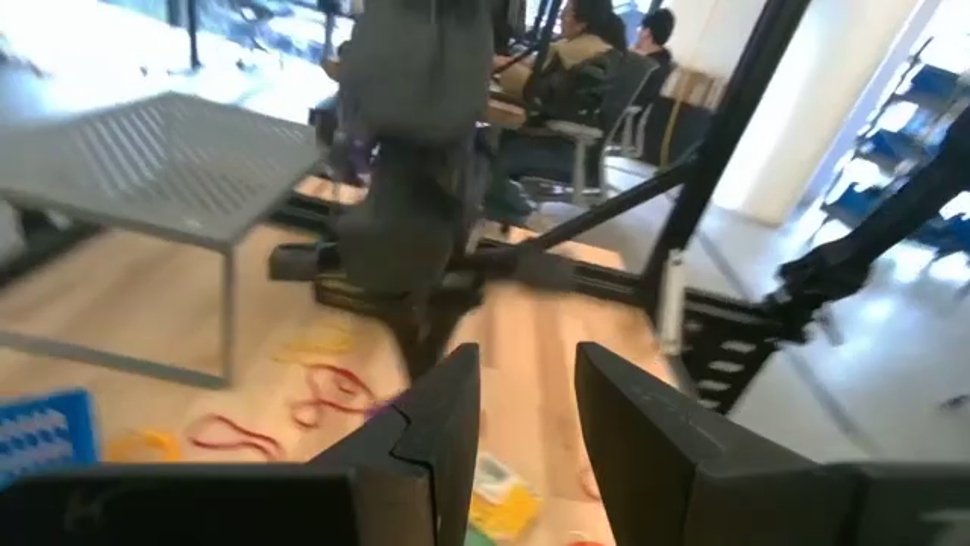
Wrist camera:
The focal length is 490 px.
- Need the left-right offset of the blue basket at x=49, y=440 wrt the fingertips. Measure in inches. No need to be exact.
- Left 12 inches.
- Along the approach direction, how far is the blue basket at x=49, y=440 past the fingertips? Measure in inches. No need to be exact.
- 7 inches.
